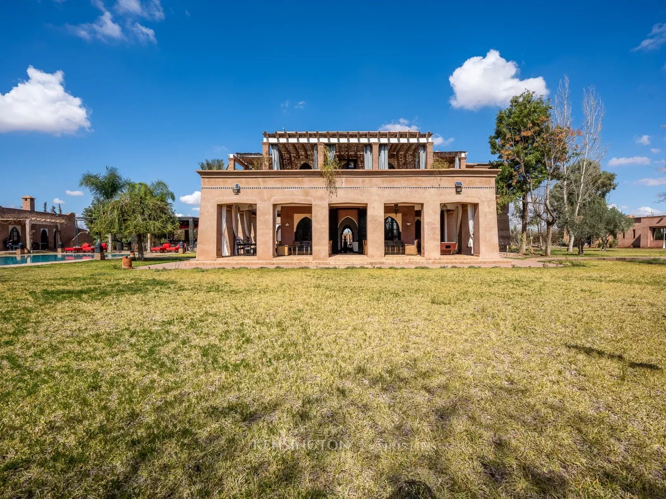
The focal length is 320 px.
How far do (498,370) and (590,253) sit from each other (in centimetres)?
2850

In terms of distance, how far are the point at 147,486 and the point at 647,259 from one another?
2316 cm

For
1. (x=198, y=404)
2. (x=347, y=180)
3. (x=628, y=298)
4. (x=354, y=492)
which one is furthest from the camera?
(x=347, y=180)

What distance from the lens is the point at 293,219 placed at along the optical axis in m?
21.9

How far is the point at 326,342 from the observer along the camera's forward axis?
406 cm

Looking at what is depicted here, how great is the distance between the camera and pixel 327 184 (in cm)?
1503

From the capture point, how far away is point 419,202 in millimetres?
14945

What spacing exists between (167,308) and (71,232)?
4501 centimetres

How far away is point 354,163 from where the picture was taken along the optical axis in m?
20.1

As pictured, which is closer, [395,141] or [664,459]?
[664,459]

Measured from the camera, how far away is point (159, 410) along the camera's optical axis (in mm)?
2569

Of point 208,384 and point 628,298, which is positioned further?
point 628,298

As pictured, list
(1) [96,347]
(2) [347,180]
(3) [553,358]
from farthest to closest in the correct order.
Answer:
(2) [347,180] > (1) [96,347] > (3) [553,358]

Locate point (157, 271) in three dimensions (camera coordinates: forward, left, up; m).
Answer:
(12.90, 6.94, -0.88)

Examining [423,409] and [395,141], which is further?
[395,141]

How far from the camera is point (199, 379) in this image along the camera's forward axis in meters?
3.13

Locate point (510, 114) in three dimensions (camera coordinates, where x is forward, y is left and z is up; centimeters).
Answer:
(2390, -1373, 1045)

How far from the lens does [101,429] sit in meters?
2.35

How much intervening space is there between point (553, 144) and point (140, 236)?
27706 millimetres

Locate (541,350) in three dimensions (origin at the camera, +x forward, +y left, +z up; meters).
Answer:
(3.69, -2.50, -1.21)

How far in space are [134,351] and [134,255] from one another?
21.1 metres

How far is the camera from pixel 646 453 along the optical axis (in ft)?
6.24

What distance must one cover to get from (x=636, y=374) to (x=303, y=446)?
331cm
